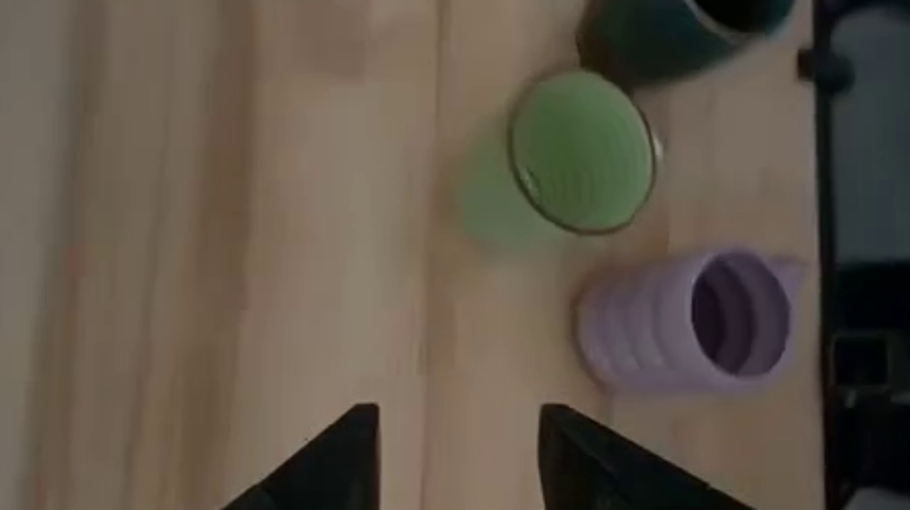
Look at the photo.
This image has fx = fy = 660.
the ribbed purple mug at (684, 319) width estimate: 3.0 inches
the green mug at (684, 5) distance from the ribbed purple mug at (684, 319): 6.7 inches
